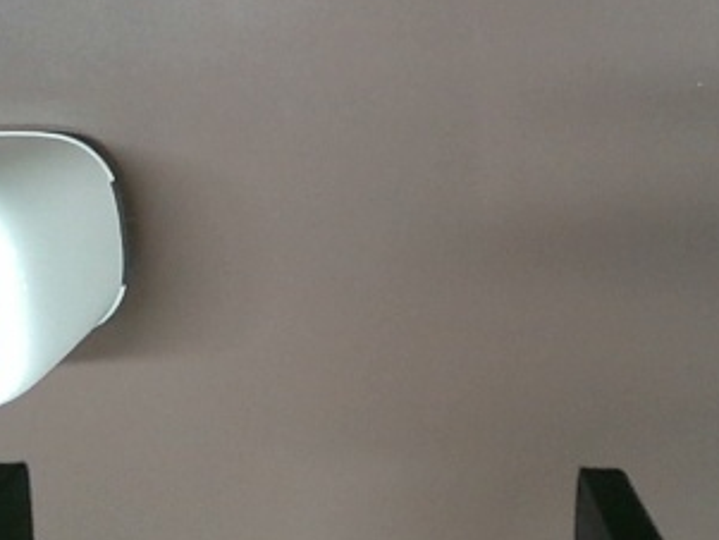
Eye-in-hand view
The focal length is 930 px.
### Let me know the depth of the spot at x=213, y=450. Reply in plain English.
Along the camera's viewing axis, the spot at x=213, y=450 is 648 millimeters out.

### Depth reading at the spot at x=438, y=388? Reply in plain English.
Relative to the camera, the spot at x=438, y=388 sits at a depth of 628 millimeters.

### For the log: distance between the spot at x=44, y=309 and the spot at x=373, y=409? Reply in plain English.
A string stretched from the spot at x=44, y=309 to the spot at x=373, y=409 would measure 239 millimeters.

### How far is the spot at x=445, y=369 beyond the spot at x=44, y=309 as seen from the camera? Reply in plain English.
Seen from the camera, the spot at x=445, y=369 lies further off than the spot at x=44, y=309 by about 137 millimeters.

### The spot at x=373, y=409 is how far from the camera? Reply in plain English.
From the viewpoint of this photo, the spot at x=373, y=409 is 635 millimeters away.

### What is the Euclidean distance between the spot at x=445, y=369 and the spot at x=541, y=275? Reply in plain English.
A straight line from the spot at x=445, y=369 to the spot at x=541, y=275 would be 89 millimeters long.

